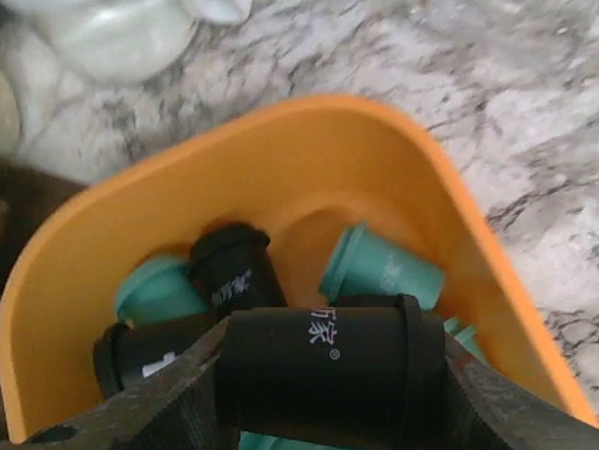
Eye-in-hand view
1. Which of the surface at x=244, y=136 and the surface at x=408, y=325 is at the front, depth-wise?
surface at x=408, y=325
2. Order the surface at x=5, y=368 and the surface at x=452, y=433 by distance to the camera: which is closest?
surface at x=452, y=433
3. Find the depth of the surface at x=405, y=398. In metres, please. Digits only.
0.109
